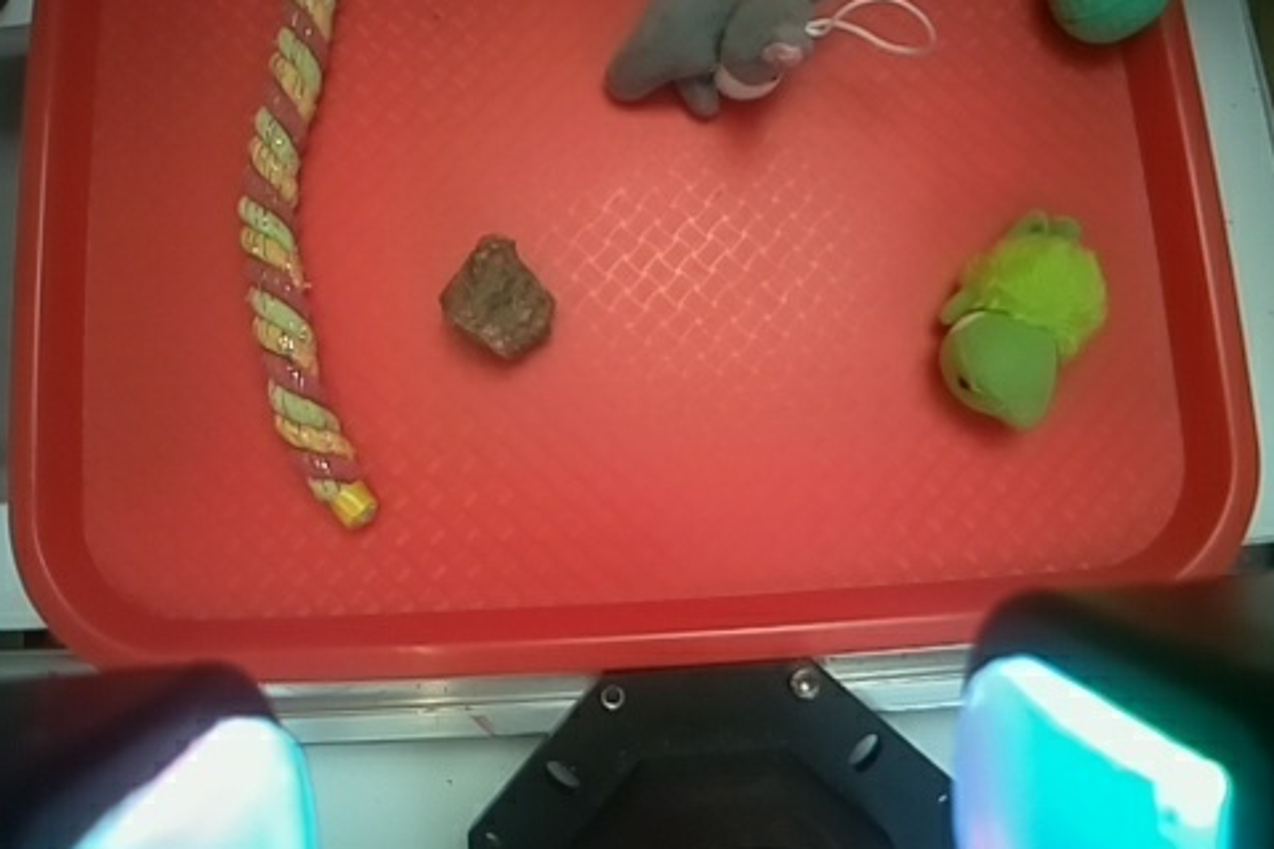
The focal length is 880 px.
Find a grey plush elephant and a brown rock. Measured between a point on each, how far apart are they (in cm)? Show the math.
Grey plush elephant: pixel (735, 22), depth ~ 27.1 cm
Brown rock: pixel (496, 294), depth ~ 26.8 cm
Gap across the image ~ 11.2 cm
Depth gap = 27.1 - 26.8 = 0.3 cm
Distance = sqrt(gap across the image**2 + depth gap**2) = sqrt(11.2**2 + 0.3**2) = 11.2 cm
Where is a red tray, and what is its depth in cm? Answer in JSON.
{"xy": [631, 610], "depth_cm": 27.6}
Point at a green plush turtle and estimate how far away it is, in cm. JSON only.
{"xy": [1017, 323], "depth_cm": 26.2}
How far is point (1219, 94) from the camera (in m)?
0.315
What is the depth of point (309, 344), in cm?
27.9
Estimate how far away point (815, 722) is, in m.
0.248
